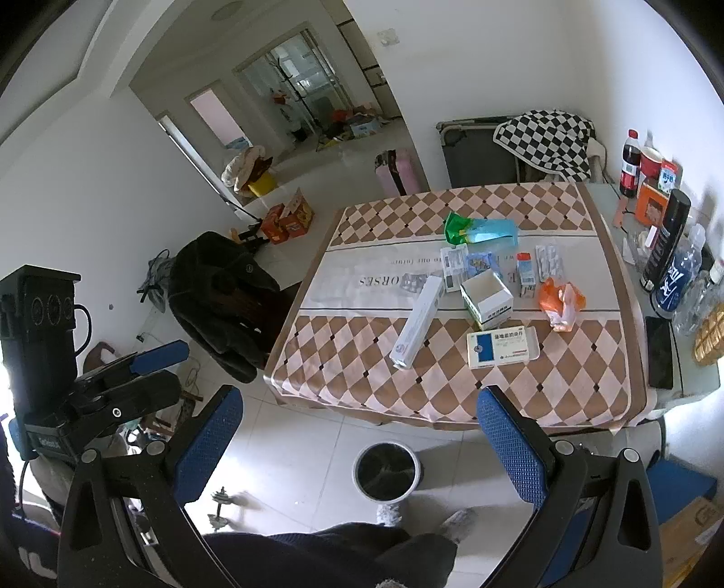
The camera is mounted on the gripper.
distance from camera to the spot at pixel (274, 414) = 151 centimetres
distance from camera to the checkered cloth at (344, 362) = 63 centimetres
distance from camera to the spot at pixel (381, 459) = 99 centimetres
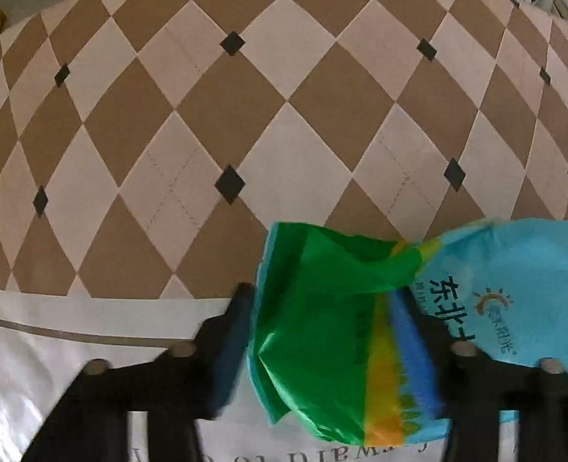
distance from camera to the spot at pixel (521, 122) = 15 centimetres
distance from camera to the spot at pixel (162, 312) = 14 centimetres
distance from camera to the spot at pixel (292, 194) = 15 centimetres
